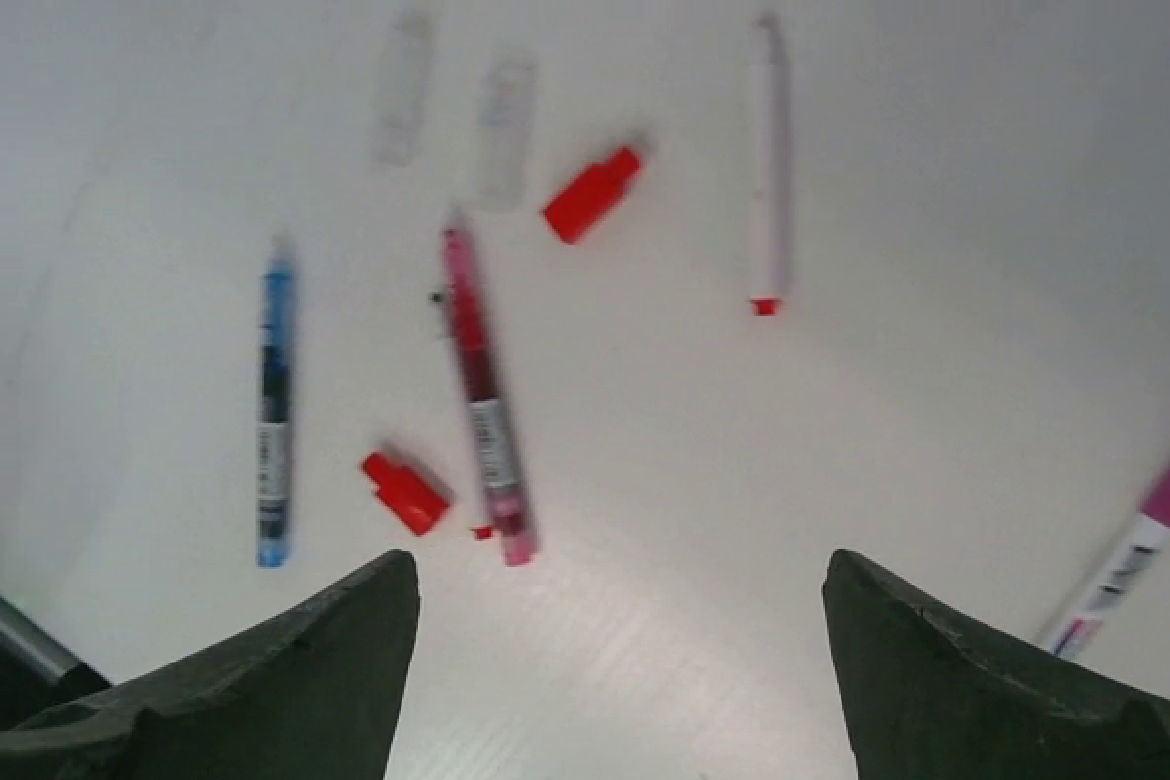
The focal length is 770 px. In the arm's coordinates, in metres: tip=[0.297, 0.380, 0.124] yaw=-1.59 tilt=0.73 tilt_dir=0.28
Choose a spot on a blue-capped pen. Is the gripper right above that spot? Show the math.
Blue-capped pen: pixel (279, 281)
Where the gripper would land: (705, 459)
Offset right in the image ≈ -0.153 m
Offset up in the image ≈ 0.058 m
Image right, in the arm's axes = (cos(yaw), sin(yaw)) = (cos(-1.59), sin(-1.59)) = (-0.019, -1.000)
Image up, in the arm's axes = (-sin(yaw), cos(yaw)) = (1.000, -0.019)
Move = offset right * image right + offset up * image up = -0.153 * (-0.019, -1.000) + 0.058 * (1.000, -0.019) = (0.061, 0.152) m
Target = tip + move = (0.297, 0.380) + (0.061, 0.152) = (0.358, 0.532) m
Distance to move = sqrt(0.061^2 + 0.152^2) = 0.164 m
Lined up (within 0.02 m)? 0.164 >= 0.02, so no
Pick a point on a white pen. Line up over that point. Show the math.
White pen: pixel (766, 87)
Where the gripper would land: (705, 459)
Offset right in the image ≈ 0.016 m
Offset up in the image ≈ 0.113 m
Image right, in the arm's axes = (cos(yaw), sin(yaw)) = (cos(-1.59), sin(-1.59)) = (-0.019, -1.000)
Image up, in the arm's axes = (-sin(yaw), cos(yaw)) = (1.000, -0.019)
Move = offset right * image right + offset up * image up = 0.016 * (-0.019, -1.000) + 0.113 * (1.000, -0.019) = (0.113, -0.018) m
Target = tip + move = (0.297, 0.380) + (0.113, -0.018) = (0.410, 0.362) m
Distance to move = sqrt(0.113^2 + (-0.018)^2) = 0.114 m
Lined up before moving (within 0.02 m)? 0.114 >= 0.02, so no
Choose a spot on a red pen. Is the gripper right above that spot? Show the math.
Red pen: pixel (490, 425)
Where the gripper would land: (705, 459)
Offset right in the image ≈ -0.073 m
Offset up in the image ≈ 0.010 m
Image right, in the arm's axes = (cos(yaw), sin(yaw)) = (cos(-1.59), sin(-1.59)) = (-0.019, -1.000)
Image up, in the arm's axes = (-sin(yaw), cos(yaw)) = (1.000, -0.019)
Move = offset right * image right + offset up * image up = -0.073 * (-0.019, -1.000) + 0.010 * (1.000, -0.019) = (0.011, 0.073) m
Target = tip + move = (0.297, 0.380) + (0.011, 0.073) = (0.308, 0.453) m
Distance to move = sqrt(0.011^2 + 0.073^2) = 0.074 m
Lined up (within 0.02 m)? 0.074 >= 0.02, so no
